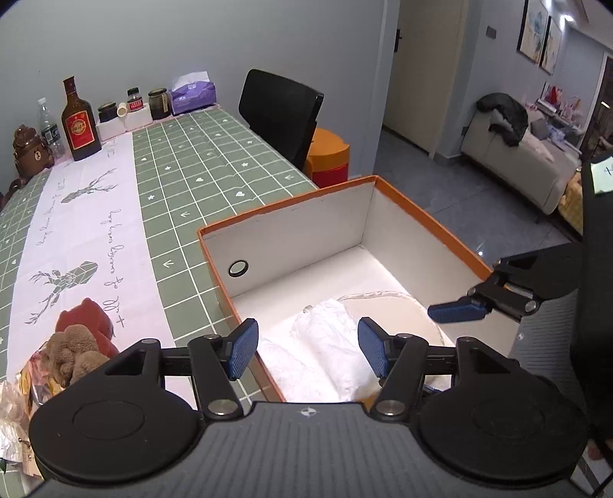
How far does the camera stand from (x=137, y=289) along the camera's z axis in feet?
1.056

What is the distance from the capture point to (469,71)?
156.3 cm

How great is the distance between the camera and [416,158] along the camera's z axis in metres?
2.210

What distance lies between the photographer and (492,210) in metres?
1.789

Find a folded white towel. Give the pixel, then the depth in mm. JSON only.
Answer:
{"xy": [329, 345], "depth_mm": 228}

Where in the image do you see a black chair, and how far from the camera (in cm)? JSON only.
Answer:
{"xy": [283, 115], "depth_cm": 61.4}

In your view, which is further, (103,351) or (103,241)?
(103,241)

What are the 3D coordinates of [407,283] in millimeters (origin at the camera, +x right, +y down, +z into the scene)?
(122, 34, 340)

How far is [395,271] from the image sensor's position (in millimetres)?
356

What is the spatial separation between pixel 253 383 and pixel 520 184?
237.8 cm

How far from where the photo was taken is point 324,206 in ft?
1.004

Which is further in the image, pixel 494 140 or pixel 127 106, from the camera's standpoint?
pixel 494 140

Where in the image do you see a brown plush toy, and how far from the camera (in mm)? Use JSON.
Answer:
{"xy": [72, 353], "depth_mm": 167}

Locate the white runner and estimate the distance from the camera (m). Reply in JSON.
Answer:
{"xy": [87, 238], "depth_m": 0.381}

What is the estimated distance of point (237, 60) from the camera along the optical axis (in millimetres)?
820

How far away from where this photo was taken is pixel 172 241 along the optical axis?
1.263 feet

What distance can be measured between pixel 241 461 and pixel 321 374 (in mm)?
184

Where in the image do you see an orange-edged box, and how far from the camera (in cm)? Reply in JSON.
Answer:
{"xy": [290, 230], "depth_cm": 30.3}

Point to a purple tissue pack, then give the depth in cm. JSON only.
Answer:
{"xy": [193, 94], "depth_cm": 74.9}

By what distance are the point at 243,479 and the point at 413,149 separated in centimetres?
268.3

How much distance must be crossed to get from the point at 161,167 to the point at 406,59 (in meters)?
2.413

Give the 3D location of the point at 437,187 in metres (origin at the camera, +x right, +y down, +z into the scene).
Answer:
(0.948, -0.502, 1.920)
